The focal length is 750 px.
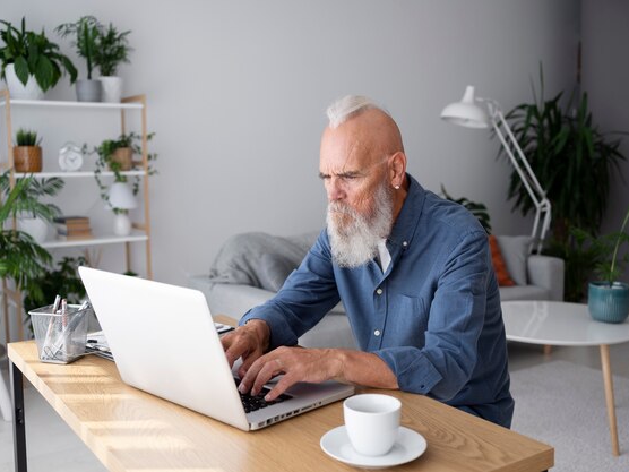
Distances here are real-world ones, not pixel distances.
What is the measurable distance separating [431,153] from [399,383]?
4506mm

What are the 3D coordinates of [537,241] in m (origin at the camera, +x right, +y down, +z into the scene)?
(1.75, 0.04, 5.81)

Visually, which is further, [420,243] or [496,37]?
[496,37]

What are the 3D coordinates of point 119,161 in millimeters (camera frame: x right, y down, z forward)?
(-1059, -405, 4086)

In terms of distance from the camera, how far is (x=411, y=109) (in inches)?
219

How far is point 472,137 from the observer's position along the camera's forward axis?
594 cm

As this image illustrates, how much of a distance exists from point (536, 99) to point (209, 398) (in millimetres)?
5652

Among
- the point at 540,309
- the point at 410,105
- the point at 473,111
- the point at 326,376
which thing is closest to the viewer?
the point at 326,376

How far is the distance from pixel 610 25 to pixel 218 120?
3515 mm

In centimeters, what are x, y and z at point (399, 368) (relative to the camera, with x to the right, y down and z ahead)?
(15, 24, 135)

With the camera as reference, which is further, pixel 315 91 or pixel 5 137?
pixel 315 91

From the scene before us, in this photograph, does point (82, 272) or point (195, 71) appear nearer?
point (82, 272)

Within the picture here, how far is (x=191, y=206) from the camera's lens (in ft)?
15.2

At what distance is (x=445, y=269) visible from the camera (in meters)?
1.55

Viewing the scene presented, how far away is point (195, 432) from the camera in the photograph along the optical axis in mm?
1206

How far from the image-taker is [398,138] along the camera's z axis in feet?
5.34

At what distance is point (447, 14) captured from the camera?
18.7 ft

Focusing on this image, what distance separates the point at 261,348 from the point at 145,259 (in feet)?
10.0

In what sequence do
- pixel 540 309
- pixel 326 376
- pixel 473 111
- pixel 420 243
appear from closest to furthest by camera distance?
pixel 326 376 < pixel 420 243 < pixel 540 309 < pixel 473 111

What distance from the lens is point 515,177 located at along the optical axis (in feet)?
19.3

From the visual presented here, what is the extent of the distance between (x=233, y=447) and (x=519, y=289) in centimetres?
362

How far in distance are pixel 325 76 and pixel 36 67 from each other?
1986mm

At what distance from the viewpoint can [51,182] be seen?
13.4ft
